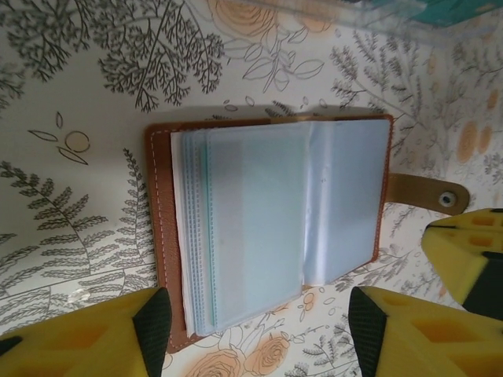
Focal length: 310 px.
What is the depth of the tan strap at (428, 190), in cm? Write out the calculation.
True span ≈ 2.1 cm
Edge pixels: (425, 208), (431, 178)
Apparent span = sqrt((431 - 425)^2 + (208 - 178)^2) = 31 px
Depth = focal length * true span / apparent span = 310 * 2.1 / 31 = 21.0 cm
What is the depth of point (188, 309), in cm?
13.5
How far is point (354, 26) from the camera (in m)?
0.165
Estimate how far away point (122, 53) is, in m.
0.105
